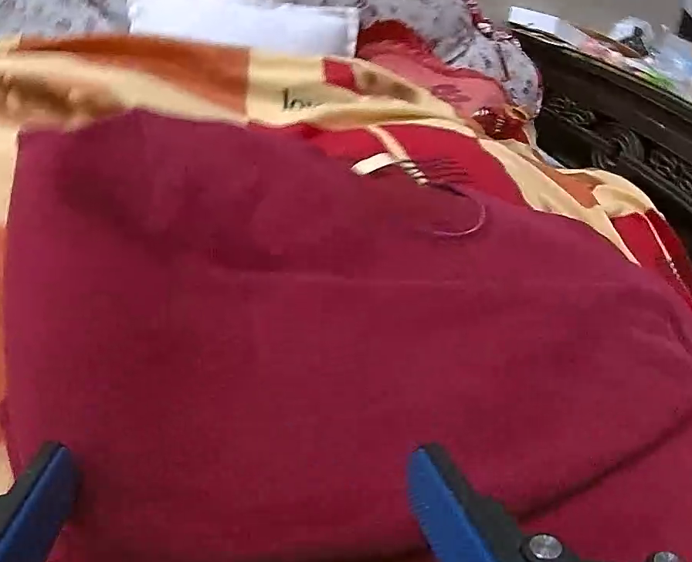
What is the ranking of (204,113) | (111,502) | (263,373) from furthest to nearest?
(204,113) → (263,373) → (111,502)

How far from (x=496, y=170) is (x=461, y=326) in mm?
293

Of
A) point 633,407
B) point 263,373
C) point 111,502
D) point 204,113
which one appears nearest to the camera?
point 111,502

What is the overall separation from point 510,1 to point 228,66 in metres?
1.265

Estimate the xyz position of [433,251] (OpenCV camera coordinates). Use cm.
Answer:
(4.5, -1.5, 24.2)

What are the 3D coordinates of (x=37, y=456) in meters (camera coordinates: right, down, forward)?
(-0.070, 0.041, 0.087)

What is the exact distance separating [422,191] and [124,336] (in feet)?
0.659

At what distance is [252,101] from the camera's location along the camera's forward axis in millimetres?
461

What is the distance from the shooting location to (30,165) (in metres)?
0.149

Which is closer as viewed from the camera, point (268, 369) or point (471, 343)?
point (268, 369)

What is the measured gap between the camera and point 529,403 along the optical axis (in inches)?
7.41

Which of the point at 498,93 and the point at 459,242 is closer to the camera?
the point at 459,242

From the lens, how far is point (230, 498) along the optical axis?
0.119 meters

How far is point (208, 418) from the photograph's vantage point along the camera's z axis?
0.444 ft

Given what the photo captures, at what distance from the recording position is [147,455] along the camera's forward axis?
0.116m

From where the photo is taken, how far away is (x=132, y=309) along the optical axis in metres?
0.142

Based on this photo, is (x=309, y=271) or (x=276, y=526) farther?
(x=309, y=271)

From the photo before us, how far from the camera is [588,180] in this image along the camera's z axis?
707 millimetres

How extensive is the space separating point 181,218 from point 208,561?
0.440 feet

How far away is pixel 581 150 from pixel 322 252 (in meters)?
1.223

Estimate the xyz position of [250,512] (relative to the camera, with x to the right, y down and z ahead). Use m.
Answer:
(-0.024, 0.064, 0.119)

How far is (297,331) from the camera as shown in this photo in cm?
18.0

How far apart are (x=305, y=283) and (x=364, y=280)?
2.9cm
